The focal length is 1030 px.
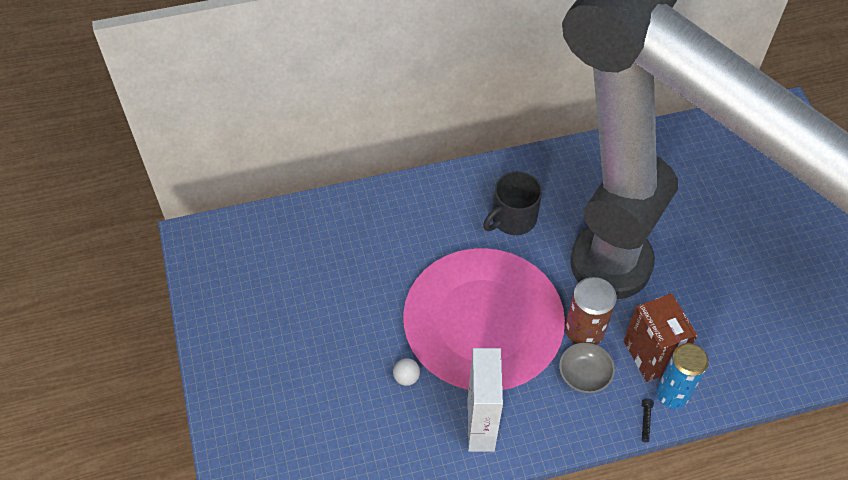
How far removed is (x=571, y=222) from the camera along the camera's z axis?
180.8 centimetres

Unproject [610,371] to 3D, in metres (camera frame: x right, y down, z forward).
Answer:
(0.297, 0.209, 1.637)

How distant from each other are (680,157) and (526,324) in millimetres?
459

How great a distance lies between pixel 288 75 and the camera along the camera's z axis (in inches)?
70.40

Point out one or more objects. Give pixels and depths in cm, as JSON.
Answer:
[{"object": "bolt", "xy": [646, 419], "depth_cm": 159.8}, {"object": "box", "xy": [484, 399], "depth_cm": 142.9}]

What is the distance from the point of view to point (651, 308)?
1.580 m

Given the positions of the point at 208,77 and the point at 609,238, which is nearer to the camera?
the point at 609,238

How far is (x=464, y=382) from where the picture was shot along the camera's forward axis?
5.346 feet

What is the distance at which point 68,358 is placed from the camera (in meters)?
2.505

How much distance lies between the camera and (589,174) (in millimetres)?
1864

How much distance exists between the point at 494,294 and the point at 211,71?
0.606 meters

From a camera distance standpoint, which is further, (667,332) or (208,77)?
(208,77)

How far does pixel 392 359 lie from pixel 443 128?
21.98 inches

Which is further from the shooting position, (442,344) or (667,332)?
(442,344)

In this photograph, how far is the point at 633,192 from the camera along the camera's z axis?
1522 mm

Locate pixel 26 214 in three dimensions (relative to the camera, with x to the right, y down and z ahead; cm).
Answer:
(-105.4, -6.8, 272.7)

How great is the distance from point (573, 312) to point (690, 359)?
7.71 inches

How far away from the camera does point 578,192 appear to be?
184.2cm
